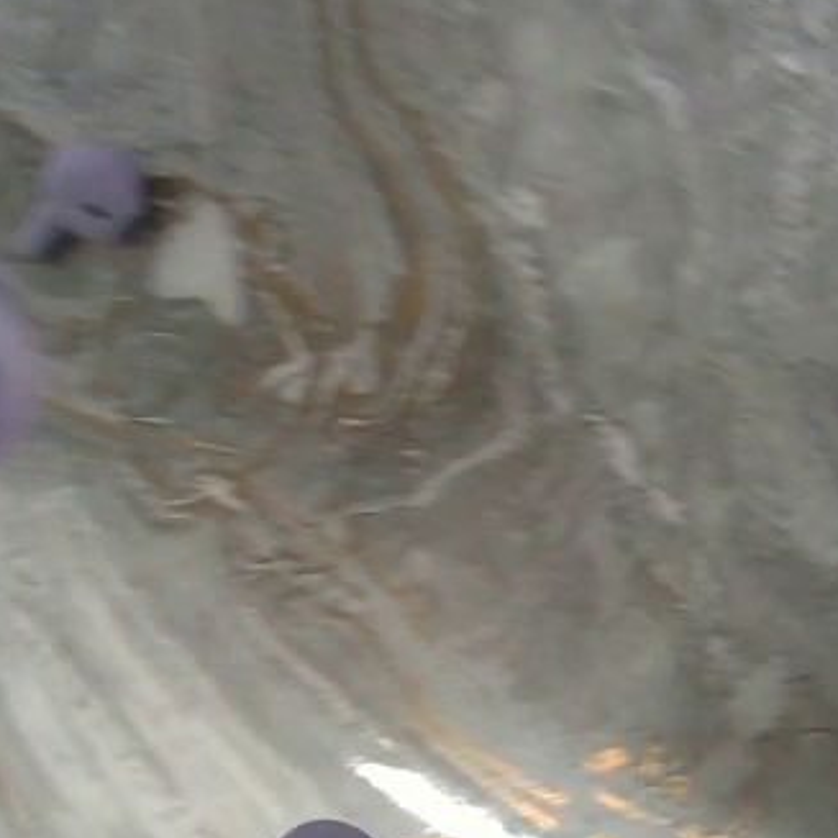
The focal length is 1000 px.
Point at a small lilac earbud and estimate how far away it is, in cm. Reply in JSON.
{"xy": [93, 185], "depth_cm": 16.4}
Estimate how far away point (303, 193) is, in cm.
14.8
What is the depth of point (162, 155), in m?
0.167
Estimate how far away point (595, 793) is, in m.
0.123
